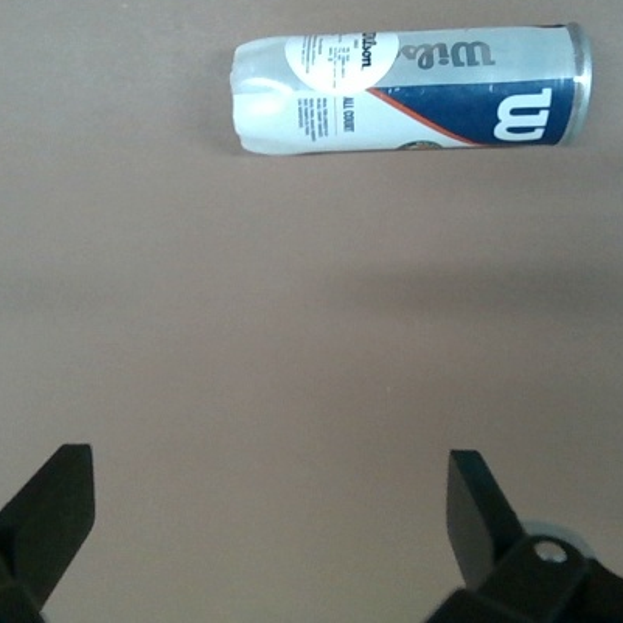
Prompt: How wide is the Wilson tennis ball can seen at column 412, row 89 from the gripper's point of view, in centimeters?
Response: roughly 7.1 cm

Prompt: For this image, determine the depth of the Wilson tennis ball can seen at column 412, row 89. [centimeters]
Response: roughly 35.8 cm

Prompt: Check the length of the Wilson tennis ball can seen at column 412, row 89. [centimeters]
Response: roughly 21.4 cm

